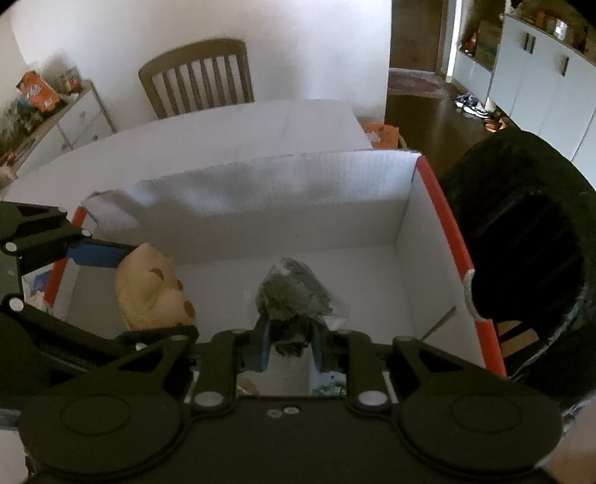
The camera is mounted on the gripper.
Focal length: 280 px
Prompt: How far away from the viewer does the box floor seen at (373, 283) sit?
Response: 23.7 cm

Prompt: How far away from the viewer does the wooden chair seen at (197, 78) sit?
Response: 91.7 cm

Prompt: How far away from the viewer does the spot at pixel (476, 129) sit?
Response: 162.3 cm

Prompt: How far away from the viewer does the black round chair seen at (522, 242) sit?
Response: 35.0 cm

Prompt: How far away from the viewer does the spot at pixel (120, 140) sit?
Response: 45.1 cm

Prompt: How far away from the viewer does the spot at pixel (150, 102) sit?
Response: 92.3 cm

